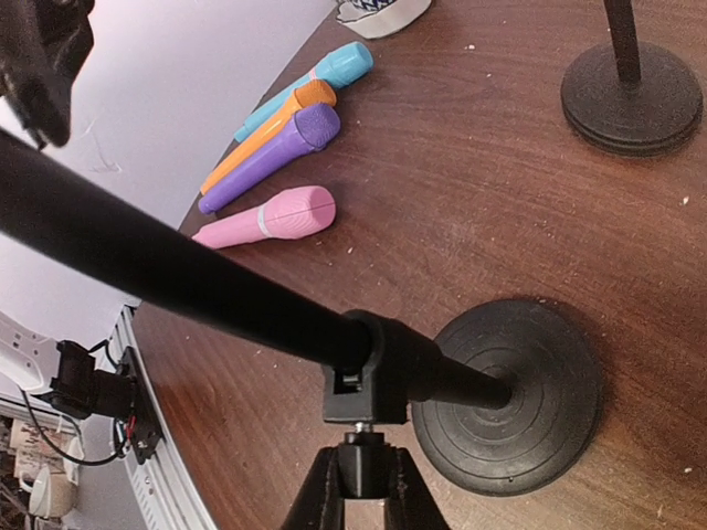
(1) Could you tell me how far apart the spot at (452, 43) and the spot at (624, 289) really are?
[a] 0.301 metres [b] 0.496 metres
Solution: [a]
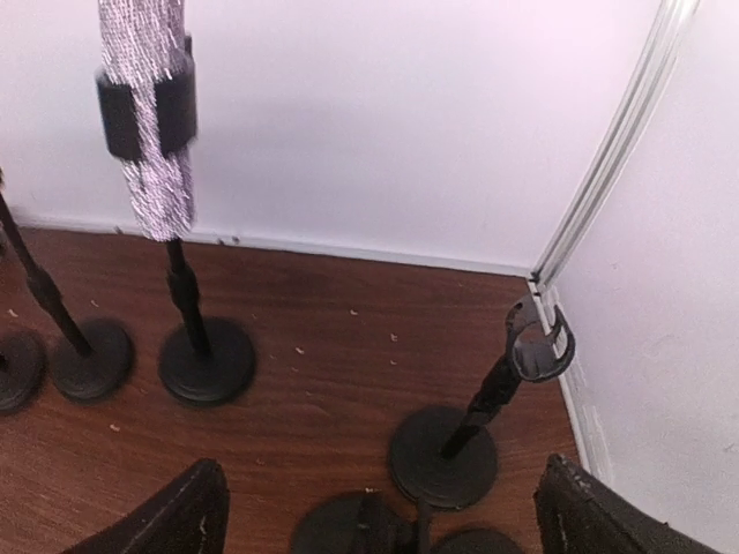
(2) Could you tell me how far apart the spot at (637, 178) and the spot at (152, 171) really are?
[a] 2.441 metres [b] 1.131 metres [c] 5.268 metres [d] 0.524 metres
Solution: [d]
